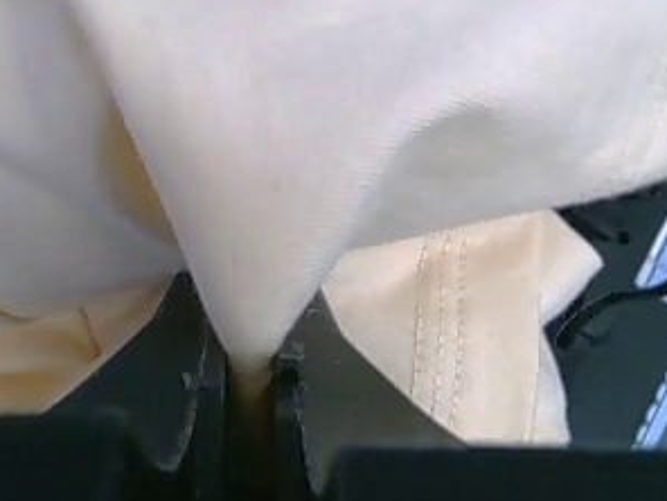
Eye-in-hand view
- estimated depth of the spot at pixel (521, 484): 42 millimeters.
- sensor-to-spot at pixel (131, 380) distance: 92 millimeters.
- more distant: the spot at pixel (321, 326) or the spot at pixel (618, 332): The spot at pixel (618, 332).
